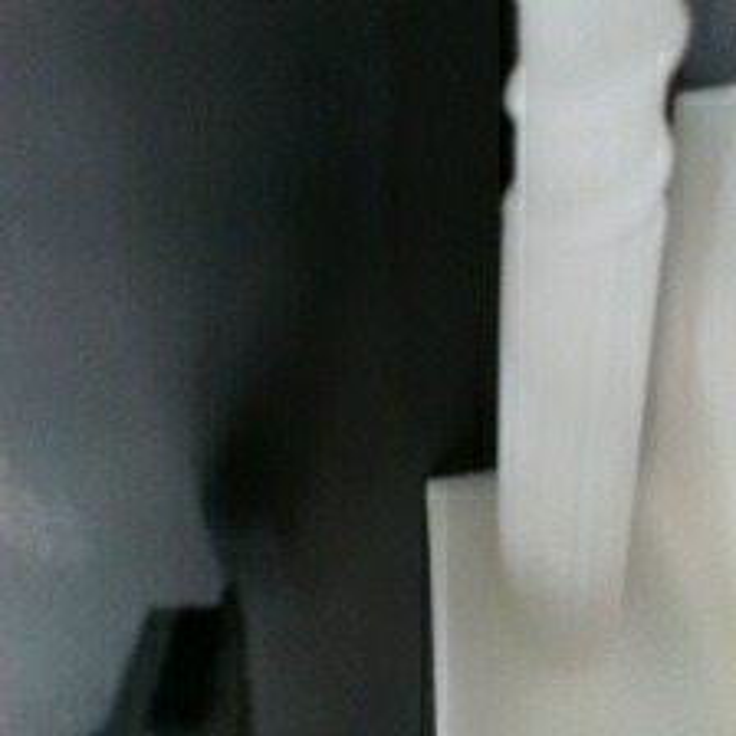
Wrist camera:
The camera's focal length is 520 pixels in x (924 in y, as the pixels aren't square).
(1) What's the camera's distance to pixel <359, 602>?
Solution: Roughly 10.3 cm.
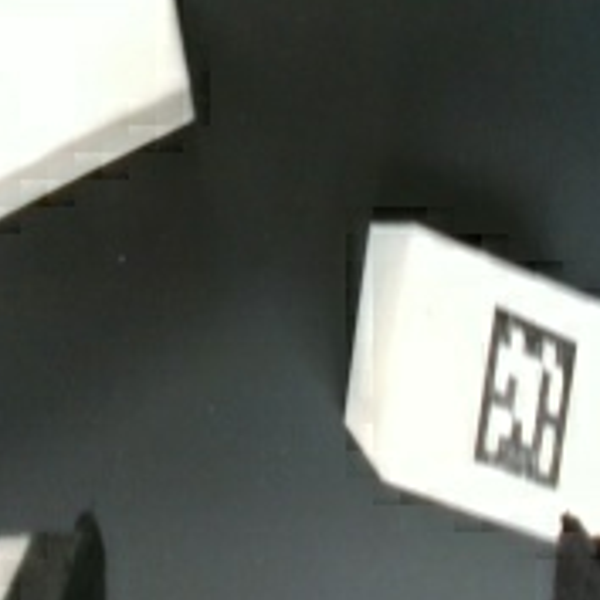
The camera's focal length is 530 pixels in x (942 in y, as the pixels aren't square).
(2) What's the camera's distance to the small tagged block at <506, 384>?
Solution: Roughly 11.5 cm.
